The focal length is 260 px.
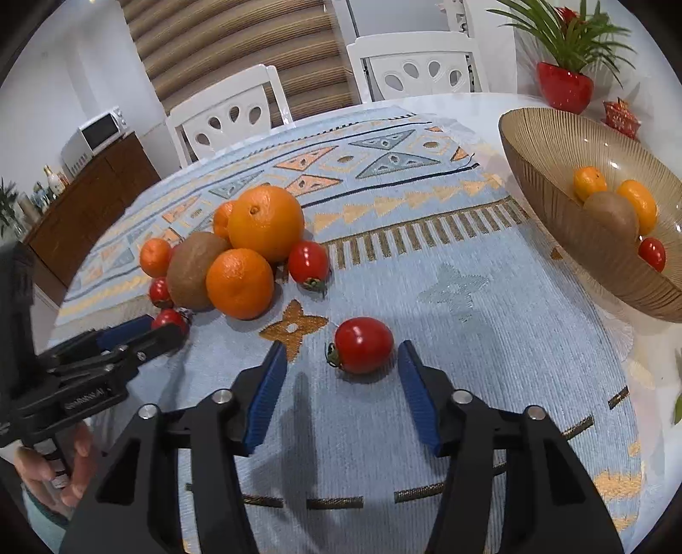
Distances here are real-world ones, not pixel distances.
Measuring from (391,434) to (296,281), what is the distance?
10.8 cm

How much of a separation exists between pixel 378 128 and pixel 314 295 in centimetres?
26.3

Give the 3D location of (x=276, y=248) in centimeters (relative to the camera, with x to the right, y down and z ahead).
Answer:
(-4.4, -2.2, 17.4)

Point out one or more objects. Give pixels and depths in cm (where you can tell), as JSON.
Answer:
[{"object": "glass bowl", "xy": [596, 238]}, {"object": "cloth", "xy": [447, 272], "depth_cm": 15.3}]

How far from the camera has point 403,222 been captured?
19.0 cm

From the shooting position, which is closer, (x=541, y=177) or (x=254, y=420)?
(x=254, y=420)

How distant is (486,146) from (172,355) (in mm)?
374

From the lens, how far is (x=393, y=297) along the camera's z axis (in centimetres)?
15.3

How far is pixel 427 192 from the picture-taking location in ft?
0.676

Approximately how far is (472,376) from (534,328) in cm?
4.6

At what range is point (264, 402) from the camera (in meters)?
0.082

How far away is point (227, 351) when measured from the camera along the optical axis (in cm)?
15.8

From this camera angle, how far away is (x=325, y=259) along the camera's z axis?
0.546 ft

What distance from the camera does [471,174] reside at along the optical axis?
0.209 metres

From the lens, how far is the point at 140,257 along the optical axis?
215mm

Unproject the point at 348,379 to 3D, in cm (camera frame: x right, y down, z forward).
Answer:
(0.4, 5.0, 12.8)

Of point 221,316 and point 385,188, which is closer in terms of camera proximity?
point 221,316

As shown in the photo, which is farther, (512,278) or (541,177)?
(512,278)
